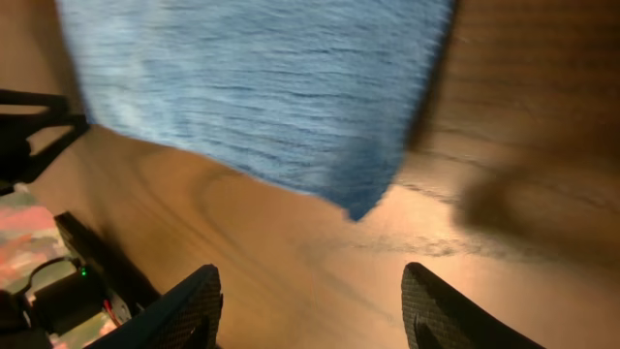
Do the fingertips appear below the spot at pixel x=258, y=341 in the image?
No.
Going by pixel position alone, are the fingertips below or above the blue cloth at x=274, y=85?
In the picture, the fingertips are below the blue cloth at x=274, y=85.
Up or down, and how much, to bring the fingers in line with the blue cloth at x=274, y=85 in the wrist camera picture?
In the gripper frame, the vertical correction needed to align with the blue cloth is 51mm up.
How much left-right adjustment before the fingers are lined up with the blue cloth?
Compared with the fingertips, the blue cloth sits off to the side by 13mm to the left.
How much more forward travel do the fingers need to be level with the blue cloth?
Looking down the gripper's axis, the fingertips are behind the blue cloth by 54mm.
